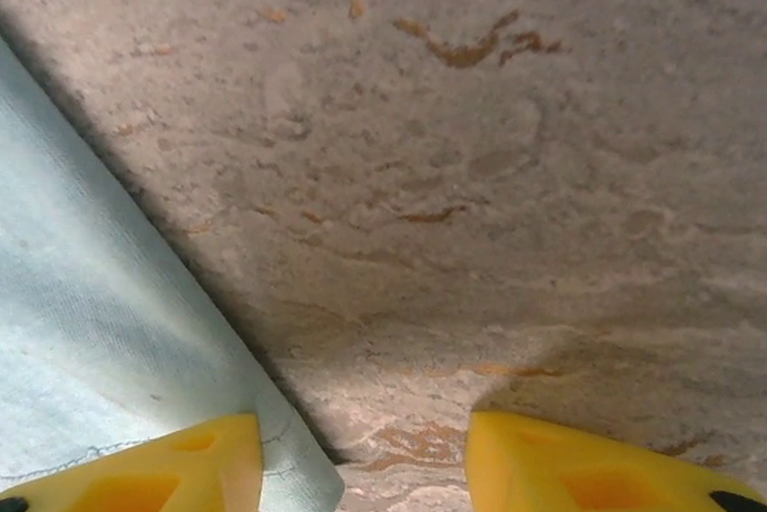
Query: Across and up/down, how far is the blue cloth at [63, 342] from where the TCP is pointing?
Result: 2.0 inches to the left / 0.6 inches up
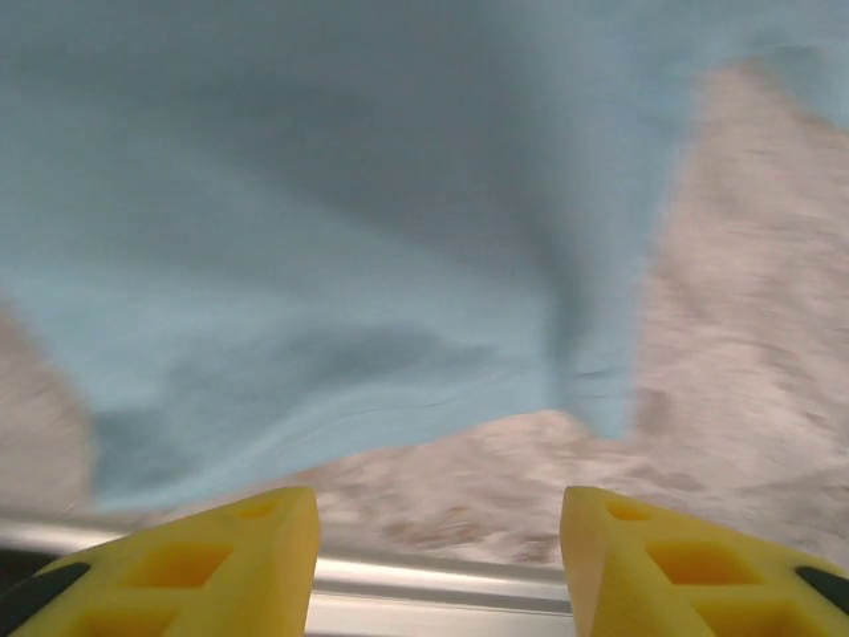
Query: Across and up/down, how far is the blue cloth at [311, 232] from where the TCP is pointing?
Result: 1.3 inches to the left / 1.4 inches up
